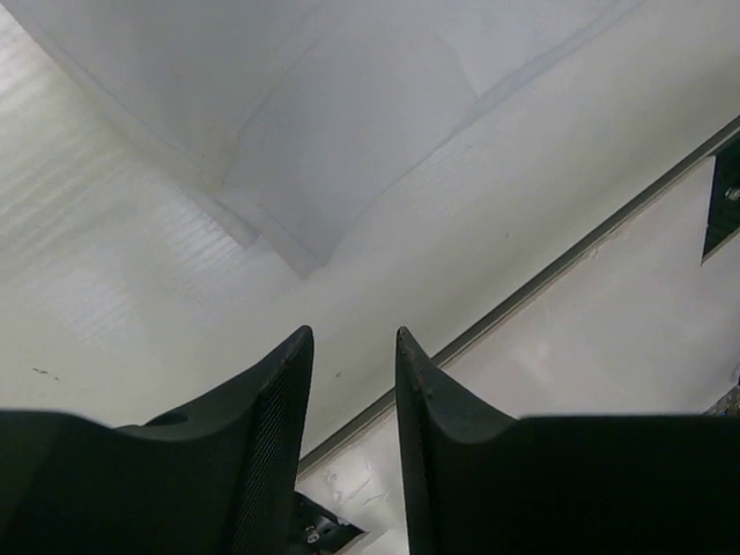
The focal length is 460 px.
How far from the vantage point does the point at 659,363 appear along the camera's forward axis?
506 mm

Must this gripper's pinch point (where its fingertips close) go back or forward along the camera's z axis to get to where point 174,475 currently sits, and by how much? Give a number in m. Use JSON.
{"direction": "back", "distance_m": 0.100}

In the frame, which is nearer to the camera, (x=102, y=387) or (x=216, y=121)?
(x=216, y=121)

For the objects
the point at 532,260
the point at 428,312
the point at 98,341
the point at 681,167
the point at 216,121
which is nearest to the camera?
the point at 216,121

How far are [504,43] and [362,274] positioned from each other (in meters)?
0.14

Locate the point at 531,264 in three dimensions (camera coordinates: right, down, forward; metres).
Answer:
(0.117, -0.013, 0.329)

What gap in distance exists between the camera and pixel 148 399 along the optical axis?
0.24 metres

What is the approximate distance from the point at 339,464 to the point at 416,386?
0.863ft

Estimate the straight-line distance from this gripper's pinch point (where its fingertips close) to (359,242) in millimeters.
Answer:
110

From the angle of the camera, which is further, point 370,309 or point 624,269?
point 624,269

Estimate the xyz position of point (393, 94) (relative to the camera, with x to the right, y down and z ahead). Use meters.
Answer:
(0.012, -0.091, 0.220)

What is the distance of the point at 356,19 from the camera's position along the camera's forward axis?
196 mm

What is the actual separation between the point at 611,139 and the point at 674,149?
0.08 m

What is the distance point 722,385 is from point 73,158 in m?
0.81

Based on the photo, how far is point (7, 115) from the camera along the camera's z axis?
159 mm

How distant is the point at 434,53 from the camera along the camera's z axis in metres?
0.22

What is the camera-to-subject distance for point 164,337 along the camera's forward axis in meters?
0.23

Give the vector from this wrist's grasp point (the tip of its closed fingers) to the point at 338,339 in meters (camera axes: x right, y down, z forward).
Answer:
(-0.013, 0.019, 0.131)

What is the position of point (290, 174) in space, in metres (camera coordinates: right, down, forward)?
(-0.038, -0.051, 0.216)

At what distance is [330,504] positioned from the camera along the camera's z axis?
0.35 meters

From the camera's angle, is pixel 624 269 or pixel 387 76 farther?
pixel 624 269

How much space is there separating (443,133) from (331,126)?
0.07 metres

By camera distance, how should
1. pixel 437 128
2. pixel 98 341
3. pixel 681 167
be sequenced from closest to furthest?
pixel 98 341, pixel 437 128, pixel 681 167

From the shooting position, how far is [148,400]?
0.788ft

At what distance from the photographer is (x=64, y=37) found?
156 mm

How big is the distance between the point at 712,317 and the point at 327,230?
1.635 ft

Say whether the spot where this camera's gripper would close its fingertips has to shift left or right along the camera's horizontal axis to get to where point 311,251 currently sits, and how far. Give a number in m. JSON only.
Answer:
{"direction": "left", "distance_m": 0.025}
